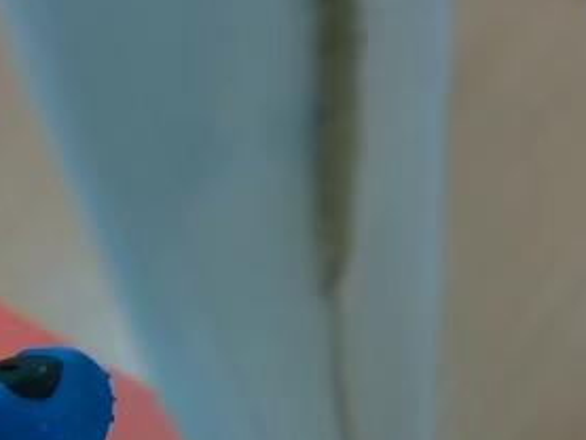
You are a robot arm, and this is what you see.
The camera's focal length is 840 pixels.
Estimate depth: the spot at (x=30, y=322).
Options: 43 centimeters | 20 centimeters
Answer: 20 centimeters
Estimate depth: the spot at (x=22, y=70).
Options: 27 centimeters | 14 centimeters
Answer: 27 centimeters
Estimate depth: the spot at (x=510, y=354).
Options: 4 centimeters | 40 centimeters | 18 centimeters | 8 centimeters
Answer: 18 centimeters
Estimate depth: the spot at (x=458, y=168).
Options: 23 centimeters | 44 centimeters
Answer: 23 centimeters
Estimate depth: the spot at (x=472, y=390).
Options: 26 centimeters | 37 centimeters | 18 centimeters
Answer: 18 centimeters
